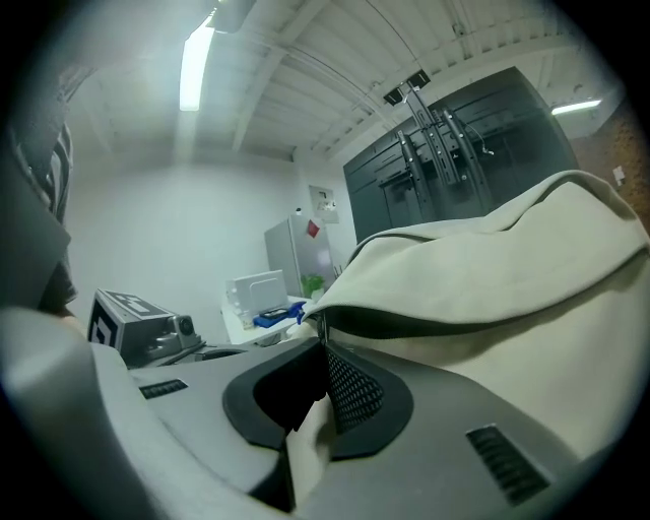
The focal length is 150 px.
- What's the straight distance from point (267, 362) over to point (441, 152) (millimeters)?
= 770
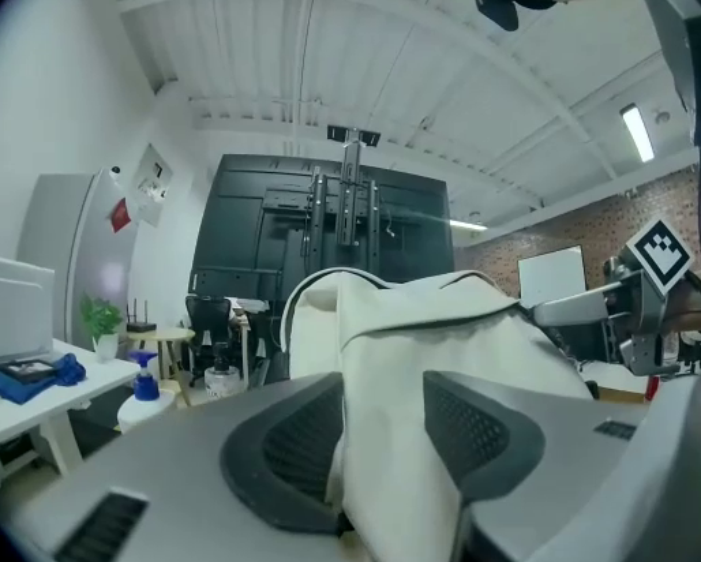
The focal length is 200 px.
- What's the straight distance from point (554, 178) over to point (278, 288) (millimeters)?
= 4222
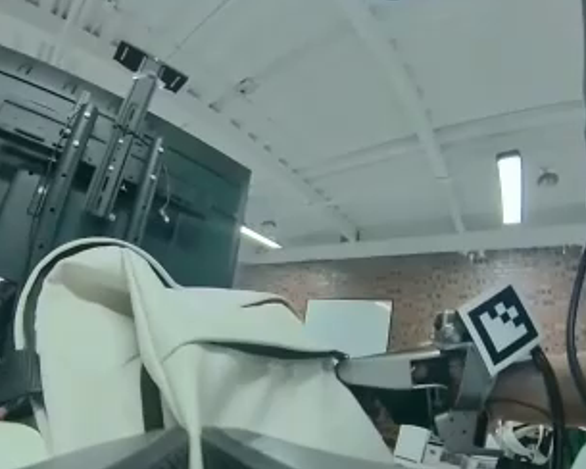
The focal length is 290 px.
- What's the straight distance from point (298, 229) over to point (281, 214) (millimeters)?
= 609
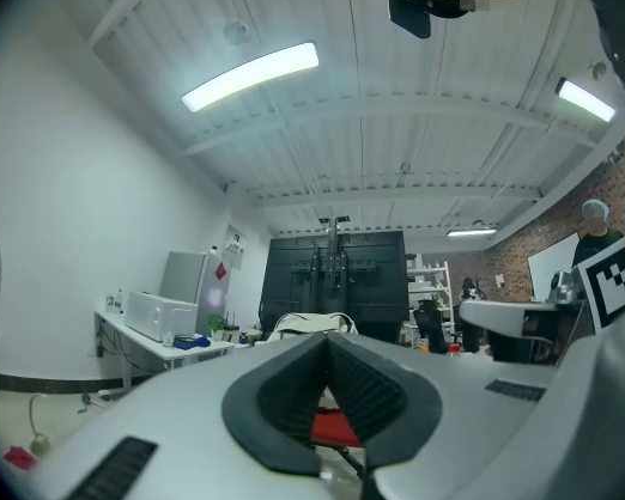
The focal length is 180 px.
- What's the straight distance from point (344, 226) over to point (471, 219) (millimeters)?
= 3108
